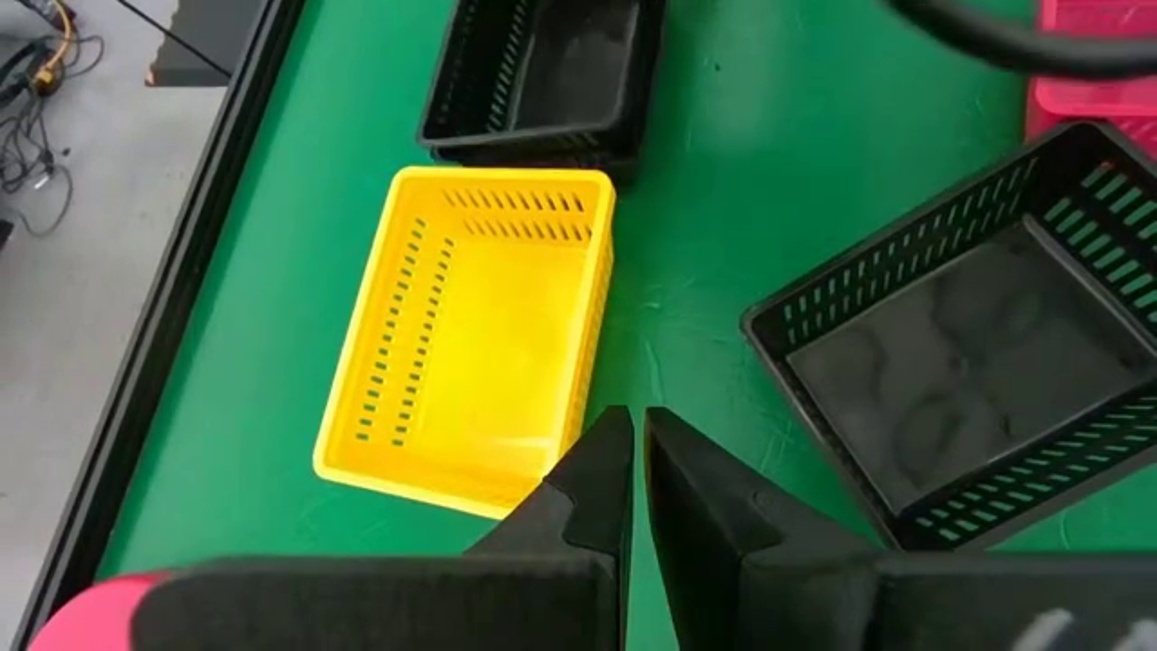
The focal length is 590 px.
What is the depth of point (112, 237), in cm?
171.7
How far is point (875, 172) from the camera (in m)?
0.293
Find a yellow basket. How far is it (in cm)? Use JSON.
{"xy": [452, 424], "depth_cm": 31.0}
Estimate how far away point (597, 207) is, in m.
0.279
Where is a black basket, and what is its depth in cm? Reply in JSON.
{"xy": [959, 346], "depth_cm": 25.9}
